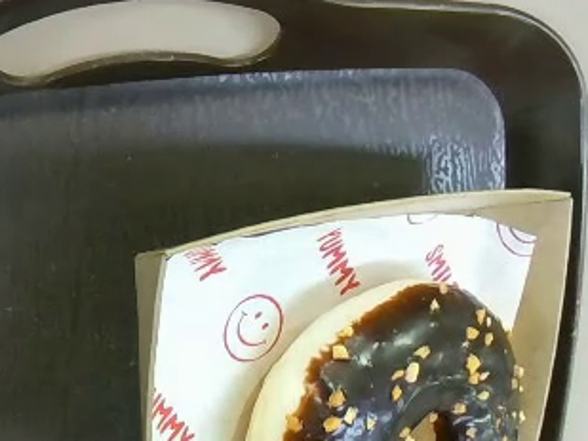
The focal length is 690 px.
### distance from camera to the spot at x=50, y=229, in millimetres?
The spot at x=50, y=229 sits about 209 millimetres away.

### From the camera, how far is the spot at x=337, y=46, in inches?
Approximately 8.5 inches.

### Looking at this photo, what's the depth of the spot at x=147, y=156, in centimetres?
21.4 centimetres from the camera.

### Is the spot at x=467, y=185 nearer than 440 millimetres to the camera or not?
yes

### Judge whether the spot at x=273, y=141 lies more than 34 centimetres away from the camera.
no

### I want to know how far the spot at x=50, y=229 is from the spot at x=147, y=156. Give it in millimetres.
Estimated: 38 millimetres.

